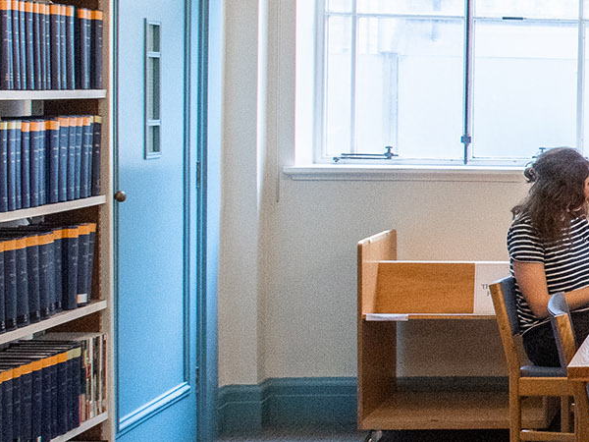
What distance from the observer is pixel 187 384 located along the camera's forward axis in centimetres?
535

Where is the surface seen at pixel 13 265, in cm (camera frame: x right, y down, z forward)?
(-71, 11, 364)

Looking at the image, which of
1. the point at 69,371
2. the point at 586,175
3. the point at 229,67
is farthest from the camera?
the point at 229,67

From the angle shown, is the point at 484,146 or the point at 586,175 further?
the point at 484,146

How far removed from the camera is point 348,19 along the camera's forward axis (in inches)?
234

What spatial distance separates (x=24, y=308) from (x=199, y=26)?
190 cm

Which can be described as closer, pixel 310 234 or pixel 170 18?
pixel 170 18

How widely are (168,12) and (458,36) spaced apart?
151 cm

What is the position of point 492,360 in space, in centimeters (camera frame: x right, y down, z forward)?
(82, 58, 585)

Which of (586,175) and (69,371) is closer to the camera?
(69,371)

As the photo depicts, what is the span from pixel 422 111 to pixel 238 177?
34.9 inches

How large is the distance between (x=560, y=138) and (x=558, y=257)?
1.38m

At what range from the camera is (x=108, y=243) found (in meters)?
4.07

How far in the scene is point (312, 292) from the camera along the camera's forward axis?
589 cm

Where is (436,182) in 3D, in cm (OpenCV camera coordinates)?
(58, -16, 579)

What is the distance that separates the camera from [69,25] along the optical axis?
3810mm

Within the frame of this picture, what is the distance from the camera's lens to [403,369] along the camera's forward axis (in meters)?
5.90

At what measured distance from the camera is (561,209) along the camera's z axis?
4.60m

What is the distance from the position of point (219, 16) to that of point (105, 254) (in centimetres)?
169

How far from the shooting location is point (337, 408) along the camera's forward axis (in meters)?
5.94

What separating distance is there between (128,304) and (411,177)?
64.3 inches

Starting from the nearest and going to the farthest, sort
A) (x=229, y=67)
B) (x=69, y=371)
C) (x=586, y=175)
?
1. (x=69, y=371)
2. (x=586, y=175)
3. (x=229, y=67)

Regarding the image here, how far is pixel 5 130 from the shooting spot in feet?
11.6
